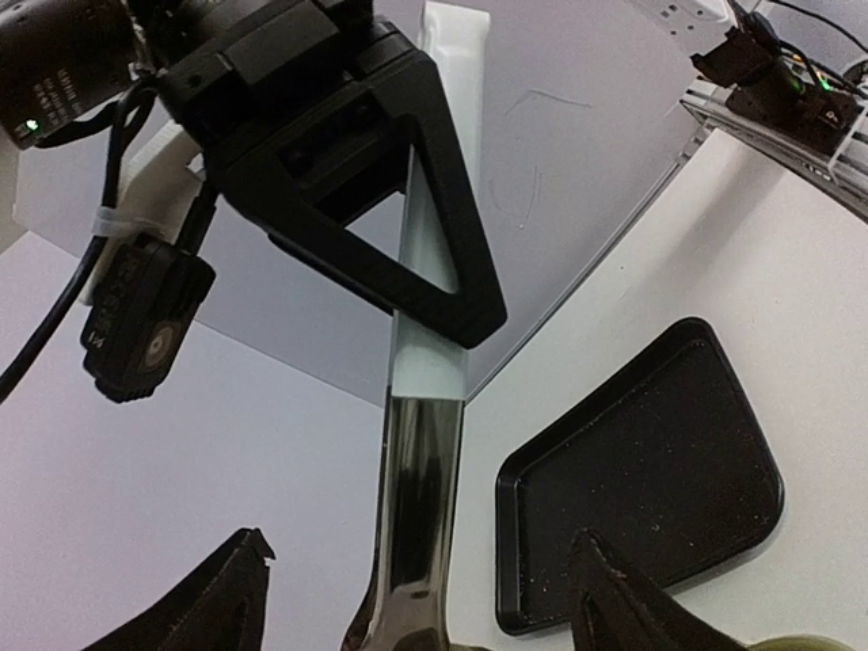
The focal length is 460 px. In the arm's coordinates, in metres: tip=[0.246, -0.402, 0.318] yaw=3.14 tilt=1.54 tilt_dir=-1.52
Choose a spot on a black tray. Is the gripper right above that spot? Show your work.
Black tray: pixel (661, 464)
Going straight down, the gripper lands at: (837, 614)
Error right in the image ≈ -0.071 m
Error up in the image ≈ 0.214 m
Image right, in the arm's axes = (cos(yaw), sin(yaw)) = (cos(3.14), sin(3.14)) = (-1.000, 0.002)
Image up, in the arm's axes = (-sin(yaw), cos(yaw)) = (-0.002, -1.000)
Move = error right × image right + error up × image up = -0.071 × (-1.000, 0.002) + 0.214 × (-0.002, -1.000) = (0.071, -0.214) m
Goal = tip + move = (0.246, -0.402) + (0.071, -0.214) = (0.317, -0.616) m
Distance to move = √(0.071² + (-0.214)²) = 0.225 m
Lined up (within 0.02 m)? 0.225 ≥ 0.02, so no
